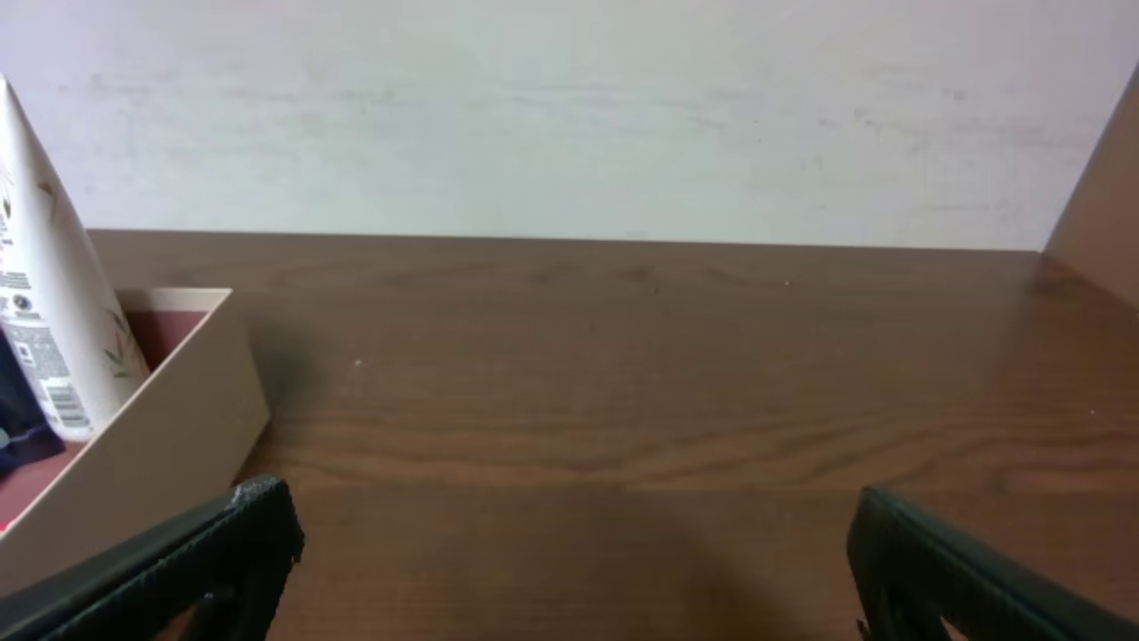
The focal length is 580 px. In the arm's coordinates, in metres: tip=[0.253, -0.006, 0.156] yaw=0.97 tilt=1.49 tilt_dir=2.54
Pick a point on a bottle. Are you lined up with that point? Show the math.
Bottle: at (64, 326)
Where the gripper would land if lowered vertically: below the picture
Offset right in the picture ≈ -0.236 m
Offset up in the picture ≈ 0.167 m
Picture right, in the arm's axes = (cos(yaw), sin(yaw)) = (cos(0.97), sin(0.97)) = (0.565, 0.825)
Picture up, in the arm's axes = (-sin(yaw), cos(yaw)) = (-0.825, 0.565)
Move = offset right * picture right + offset up * picture up = -0.236 * (0.565, 0.825) + 0.167 * (-0.825, 0.565) = (-0.271, -0.100) m
New position = tip + move = (0.253, -0.006) + (-0.271, -0.100) = (-0.018, -0.106) m
Distance to move = sqrt((-0.271)^2 + (-0.100)^2) = 0.289 m
Lined up (within 0.02 m)? 0.289 >= 0.02, so no
